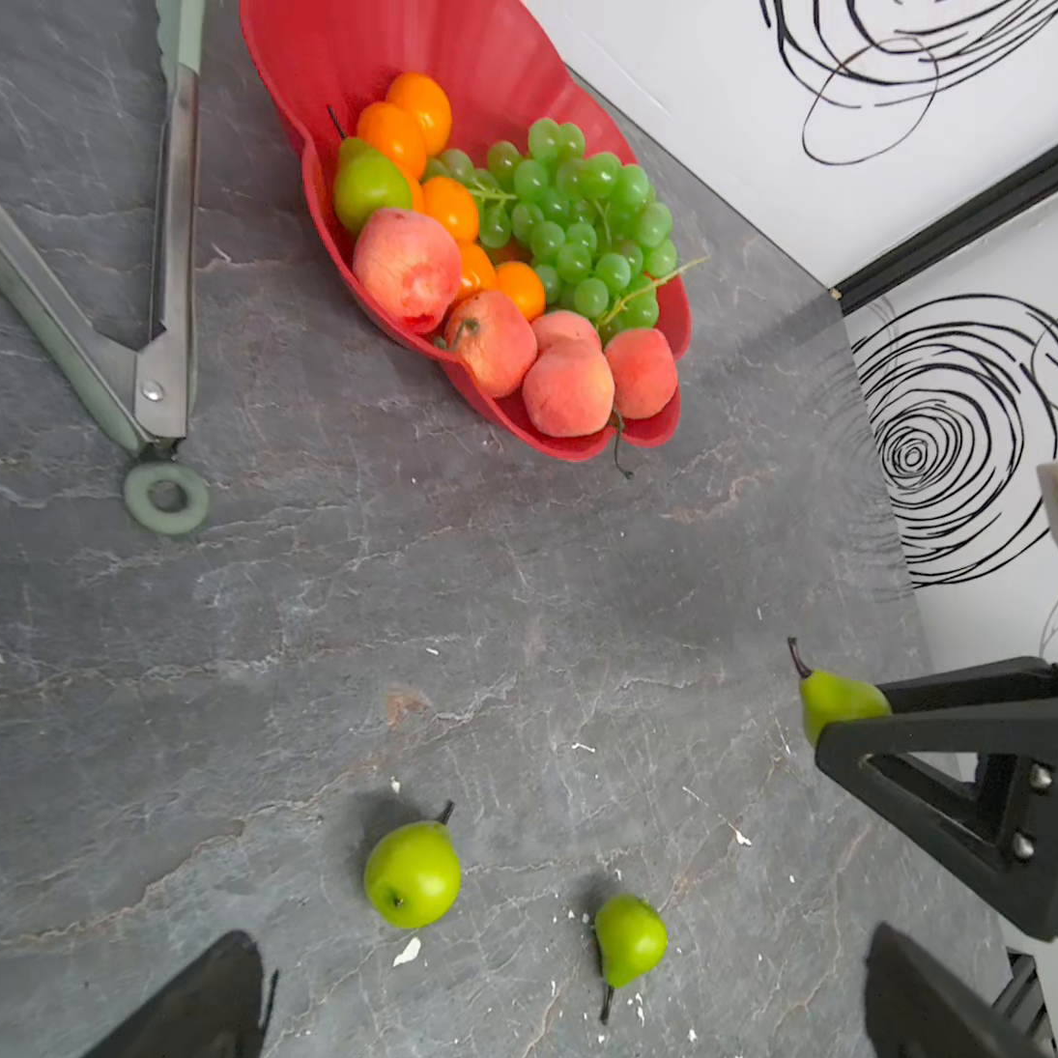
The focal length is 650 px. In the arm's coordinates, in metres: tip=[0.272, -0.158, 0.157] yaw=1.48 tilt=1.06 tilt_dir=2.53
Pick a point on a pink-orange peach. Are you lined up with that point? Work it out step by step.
Pink-orange peach: at (641, 356)
Spot straight below the gripper: (222, 921)
Error right in the picture ≈ 0.134 m
Error up in the picture ≈ 0.237 m
Picture right, in the arm's axes = (cos(yaw), sin(yaw)) = (cos(1.48), sin(1.48)) = (0.091, 0.996)
Picture up, in the arm's axes = (-sin(yaw), cos(yaw)) = (-0.996, 0.091)
Move = error right × picture right + error up × picture up = 0.134 × (0.091, 0.996) + 0.237 × (-0.996, 0.091) = (-0.224, 0.155) m
Target = tip + move = (0.272, -0.158) + (-0.224, 0.155) = (0.048, -0.003) m
Length of the move = √((-0.224)² + 0.155²) = 0.272 m
Lined up (within 0.02 m)? 0.272 ≥ 0.02, so no
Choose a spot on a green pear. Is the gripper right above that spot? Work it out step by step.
Green pear: at (840, 698)
Spot straight below the gripper: (222, 921)
Error right in the picture ≈ 0.157 m
Error up in the picture ≈ 0.065 m
Picture right, in the arm's axes = (cos(yaw), sin(yaw)) = (cos(1.48), sin(1.48)) = (0.091, 0.996)
Picture up, in the arm's axes = (-sin(yaw), cos(yaw)) = (-0.996, 0.091)
Move = error right × picture right + error up × picture up = 0.157 × (0.091, 0.996) + 0.065 × (-0.996, 0.091) = (-0.050, 0.162) m
Target = tip + move = (0.272, -0.158) + (-0.050, 0.162) = (0.222, 0.004) m
Length of the move = √((-0.050)² + 0.162²) = 0.170 m
Lined up (within 0.02 m)? 0.170 ≥ 0.02, so no
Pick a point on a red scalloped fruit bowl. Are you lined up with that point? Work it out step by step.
Red scalloped fruit bowl: at (331, 50)
Spot straight below the gripper: (222, 921)
Error right in the picture ≈ -0.026 m, ignoring height (the point only appears right of the landing spot because of the viewpoint)
Error up in the picture ≈ 0.320 m
Picture right, in the arm's axes = (cos(yaw), sin(yaw)) = (cos(1.48), sin(1.48)) = (0.091, 0.996)
Picture up, in the arm's axes = (-sin(yaw), cos(yaw)) = (-0.996, 0.091)
Move = error right × picture right + error up × picture up = -0.026 × (0.091, 0.996) + 0.320 × (-0.996, 0.091) = (-0.321, 0.003) m
Target = tip + move = (0.272, -0.158) + (-0.321, 0.003) = (-0.049, -0.155) m
Length of the move = √((-0.321)² + 0.003²) = 0.321 m
Lined up (within 0.02 m)? 0.321 ≥ 0.02, so no
